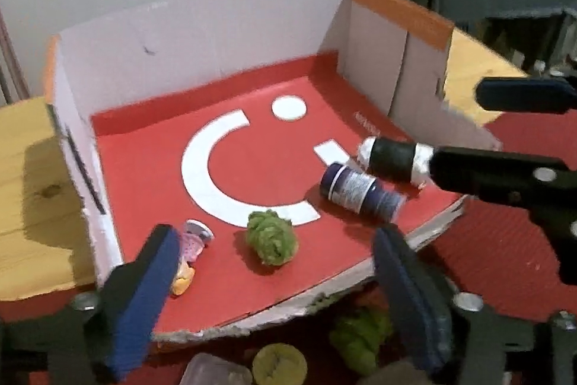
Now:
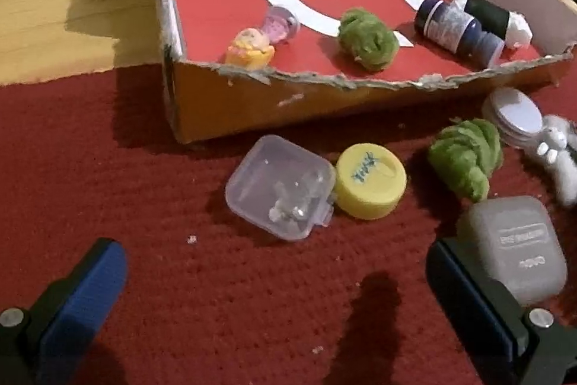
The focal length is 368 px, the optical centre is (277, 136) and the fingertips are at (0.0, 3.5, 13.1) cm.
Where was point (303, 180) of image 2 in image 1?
[228, 384]
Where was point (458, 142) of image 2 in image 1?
[348, 332]
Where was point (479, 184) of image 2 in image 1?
[366, 362]
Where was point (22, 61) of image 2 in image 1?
out of view
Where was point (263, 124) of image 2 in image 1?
[195, 344]
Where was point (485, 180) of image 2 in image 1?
[372, 358]
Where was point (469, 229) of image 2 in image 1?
out of view
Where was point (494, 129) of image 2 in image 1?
[380, 313]
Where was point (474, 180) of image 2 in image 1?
[361, 360]
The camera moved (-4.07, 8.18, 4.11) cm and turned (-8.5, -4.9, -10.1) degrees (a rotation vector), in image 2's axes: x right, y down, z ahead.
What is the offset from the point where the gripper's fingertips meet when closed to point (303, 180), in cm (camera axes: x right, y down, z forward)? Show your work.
In image 1: (228, 384)
Lens distortion: too large to triangulate
Depth by eye: about 13.7 cm
Right of the camera = (x - centre x) * depth / focal length = (303 - 277) * 13.7 / 368 = 1.0 cm
Down from the camera = (y - centre y) * depth / focal length = (180 - 136) * 13.7 / 368 = 1.6 cm
Offset = (right, down, depth) - fingertips = (1.0, 1.6, 13.7) - (0.0, 3.5, 13.1) = (1.0, -1.9, 0.6) cm
Between the fingers? maybe
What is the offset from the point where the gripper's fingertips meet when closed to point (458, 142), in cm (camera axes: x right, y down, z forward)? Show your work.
In image 1: (348, 332)
Lens distortion: too large to triangulate
Depth by eye: about 14.2 cm
Right of the camera: about 7.6 cm
Down from the camera: about 0.3 cm
Offset = (right, down, depth) - fingertips = (7.6, 0.3, 14.2) - (0.0, 3.5, 13.1) = (7.6, -3.2, 1.1) cm
Between the fingers? no
